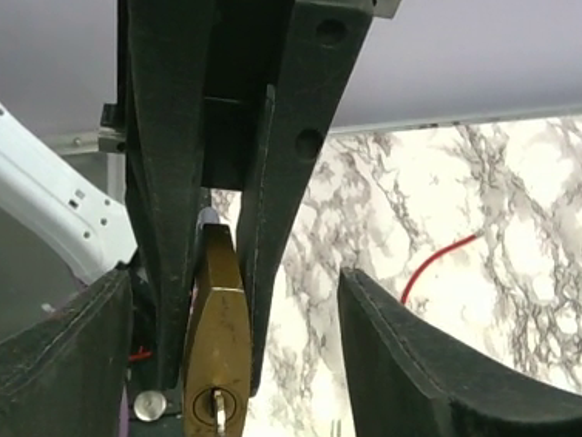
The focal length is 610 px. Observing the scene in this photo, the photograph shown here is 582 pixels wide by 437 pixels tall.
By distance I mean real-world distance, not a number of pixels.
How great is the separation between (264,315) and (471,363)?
3.93 inches

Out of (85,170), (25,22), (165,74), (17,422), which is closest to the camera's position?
(17,422)

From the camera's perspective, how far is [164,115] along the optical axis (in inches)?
6.39

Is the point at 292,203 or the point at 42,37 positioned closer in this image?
the point at 292,203

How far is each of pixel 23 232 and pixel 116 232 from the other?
9.91 inches

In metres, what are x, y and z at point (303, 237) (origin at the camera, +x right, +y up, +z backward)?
(0.014, -0.021, -0.704)

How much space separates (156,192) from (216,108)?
3.6 cm

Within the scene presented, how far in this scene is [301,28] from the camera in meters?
0.154

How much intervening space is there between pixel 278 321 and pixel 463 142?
35.3 cm

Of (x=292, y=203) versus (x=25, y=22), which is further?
(x=25, y=22)

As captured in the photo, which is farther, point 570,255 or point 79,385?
point 570,255

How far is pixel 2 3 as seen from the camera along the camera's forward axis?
0.613 m

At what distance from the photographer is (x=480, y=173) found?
2.523 feet

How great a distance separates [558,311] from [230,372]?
584 mm

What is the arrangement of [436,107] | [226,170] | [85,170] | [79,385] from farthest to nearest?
[436,107] > [85,170] > [226,170] > [79,385]

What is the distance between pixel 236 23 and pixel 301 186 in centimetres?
4.9

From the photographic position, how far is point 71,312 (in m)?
0.111

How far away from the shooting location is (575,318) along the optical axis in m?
0.657

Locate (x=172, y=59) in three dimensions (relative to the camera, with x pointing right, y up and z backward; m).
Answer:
(-0.031, 0.041, -0.155)

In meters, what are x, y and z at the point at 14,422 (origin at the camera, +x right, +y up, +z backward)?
(-0.035, -0.026, -0.074)

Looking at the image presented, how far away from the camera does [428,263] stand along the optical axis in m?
0.689

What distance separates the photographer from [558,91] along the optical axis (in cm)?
87.8

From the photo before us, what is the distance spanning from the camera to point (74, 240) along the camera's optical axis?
474 millimetres
